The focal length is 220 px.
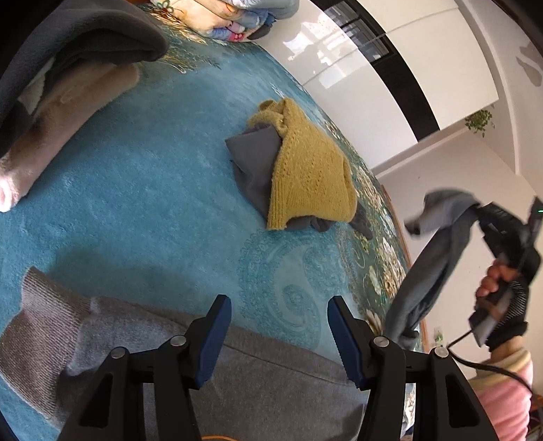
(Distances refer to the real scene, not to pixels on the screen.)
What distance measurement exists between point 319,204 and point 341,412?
1.148 feet

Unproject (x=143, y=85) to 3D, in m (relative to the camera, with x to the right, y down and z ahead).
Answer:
(-0.206, -0.224, 0.255)

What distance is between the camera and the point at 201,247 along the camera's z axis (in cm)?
21.4

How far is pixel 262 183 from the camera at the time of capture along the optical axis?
0.987ft

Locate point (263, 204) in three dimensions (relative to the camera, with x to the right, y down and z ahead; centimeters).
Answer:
(-1.2, -2.3, 31.0)

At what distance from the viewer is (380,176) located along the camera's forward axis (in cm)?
337.3

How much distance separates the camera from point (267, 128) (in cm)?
30.3

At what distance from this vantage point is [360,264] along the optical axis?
50.5 cm

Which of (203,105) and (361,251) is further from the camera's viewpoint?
(361,251)

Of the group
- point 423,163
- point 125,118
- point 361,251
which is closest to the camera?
point 125,118

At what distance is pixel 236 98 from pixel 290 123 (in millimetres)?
228

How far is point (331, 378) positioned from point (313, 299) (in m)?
0.127

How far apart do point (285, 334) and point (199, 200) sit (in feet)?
0.623

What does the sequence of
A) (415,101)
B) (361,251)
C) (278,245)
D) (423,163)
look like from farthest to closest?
(423,163)
(415,101)
(361,251)
(278,245)

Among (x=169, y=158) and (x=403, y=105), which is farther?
(x=403, y=105)

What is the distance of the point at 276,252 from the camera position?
300mm

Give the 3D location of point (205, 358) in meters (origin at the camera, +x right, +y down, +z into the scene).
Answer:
(-0.026, 0.051, 0.067)

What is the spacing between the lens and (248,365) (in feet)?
0.590

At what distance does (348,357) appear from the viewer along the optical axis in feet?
0.233

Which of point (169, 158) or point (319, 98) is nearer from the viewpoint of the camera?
point (169, 158)

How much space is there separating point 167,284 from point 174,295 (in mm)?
11

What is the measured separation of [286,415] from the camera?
17.0cm

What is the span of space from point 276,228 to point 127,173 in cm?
20.9
